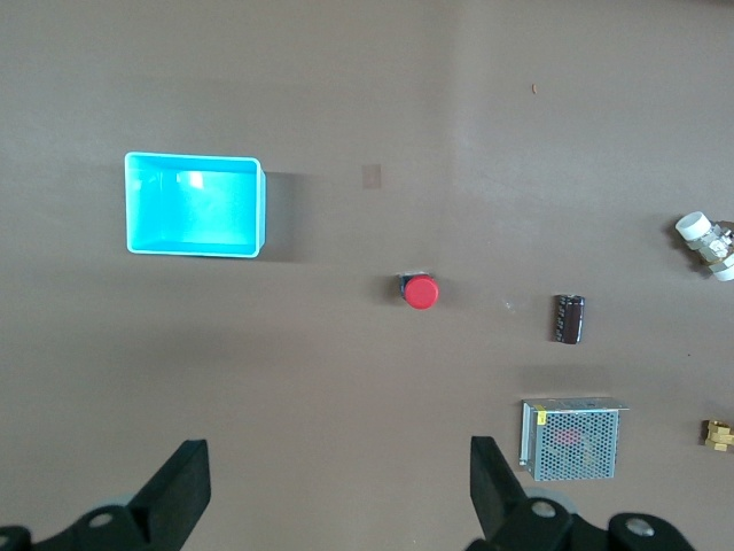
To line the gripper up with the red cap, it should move 7 centimetres to the right and 2 centimetres up.
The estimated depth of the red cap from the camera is 50 centimetres.
